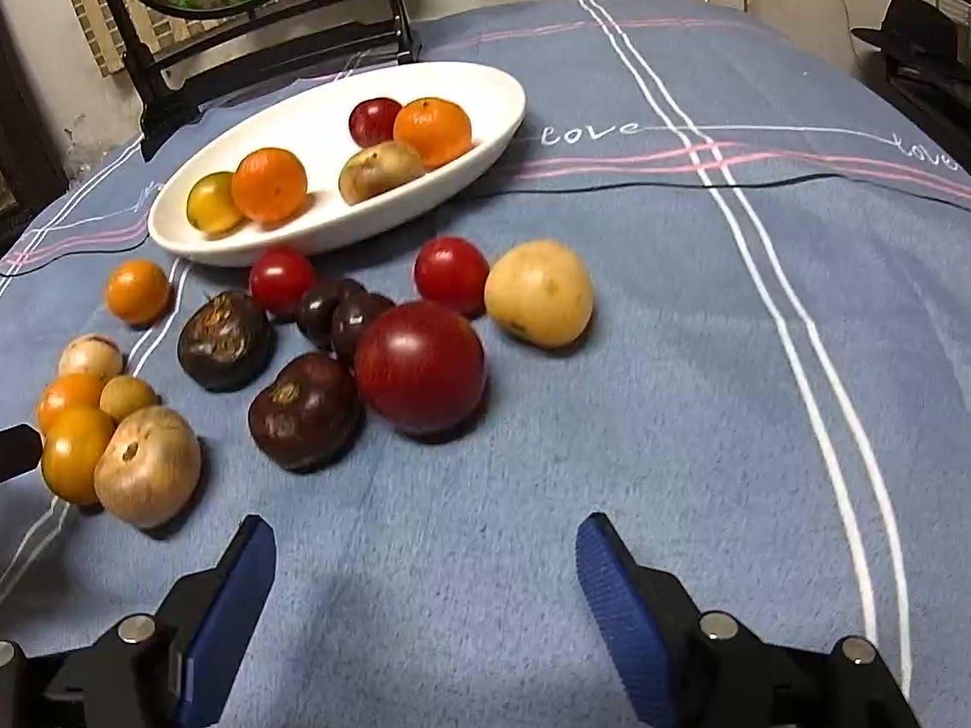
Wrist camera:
Is the dark purple fruit seen at x=306, y=418 narrow enough to fit between gripper fingers that open to 4 inches? (Y/N) Y
Fingers open to 1 inch. Is the tan round fruit seen at x=537, y=292 too wide for them? (Y/N) Y
Is the dark purple fruit seen at x=306, y=418 at a larger or smaller distance from the camera than the white oval dish seen at x=306, y=122? Say farther or closer. closer
